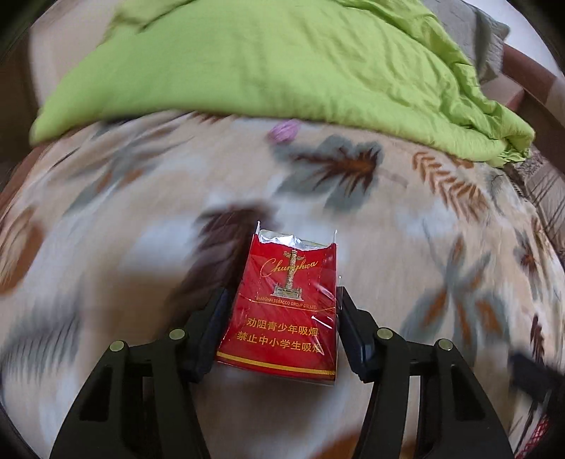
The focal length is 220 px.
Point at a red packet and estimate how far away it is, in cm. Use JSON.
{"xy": [281, 329], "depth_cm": 9.1}
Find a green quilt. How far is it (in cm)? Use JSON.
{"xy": [369, 64], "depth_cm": 28.0}
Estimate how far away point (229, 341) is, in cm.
8.7
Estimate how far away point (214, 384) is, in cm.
9.4
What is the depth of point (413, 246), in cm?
16.5
